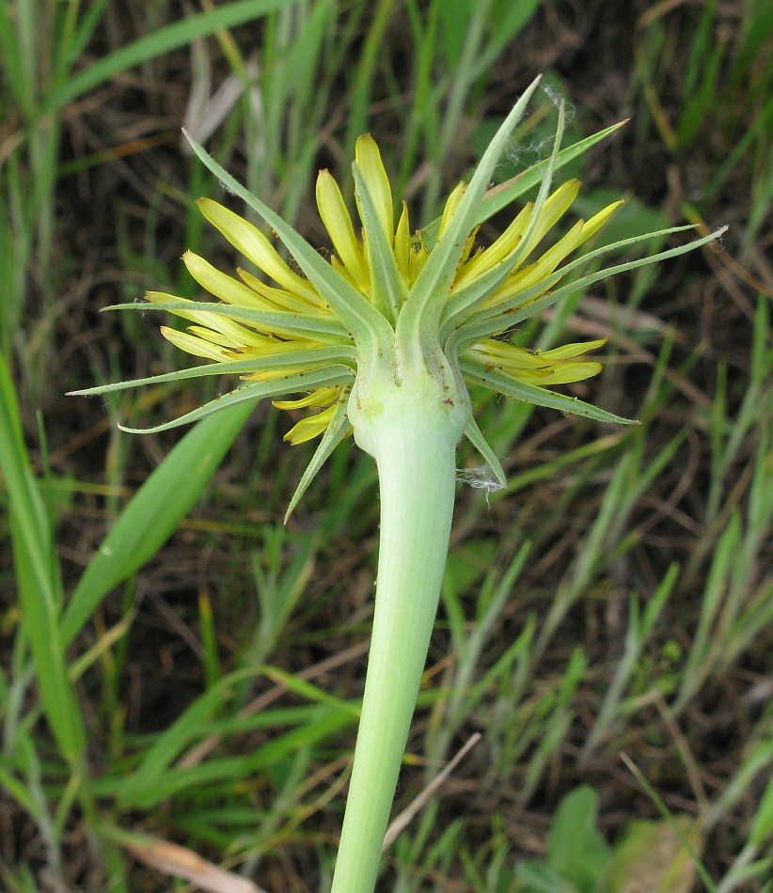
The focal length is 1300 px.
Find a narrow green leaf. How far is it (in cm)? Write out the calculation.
Position in the image: (230, 368)
Endpoints: (70, 393), (352, 351)
Size in the image = sqrt((352 - 70)^2 + (393 - 351)^2) = 285 px
Actual size: about 3.1 cm
Depth = focal length * actual size / size in the image = 1300 * 3.1 / 285 = 14.1 cm
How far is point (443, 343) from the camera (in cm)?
14.7
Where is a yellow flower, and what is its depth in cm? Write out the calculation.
Position in the image: (393, 305)
Endpoints: (87, 389), (717, 234)
Size in the image = sqrt((717 - 87)^2 + (389 - 234)^2) = 649 px
Actual size: about 7.3 cm
Depth = focal length * actual size / size in the image = 1300 * 7.3 / 649 = 14.6 cm
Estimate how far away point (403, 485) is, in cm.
13.9
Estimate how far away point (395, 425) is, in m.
0.143
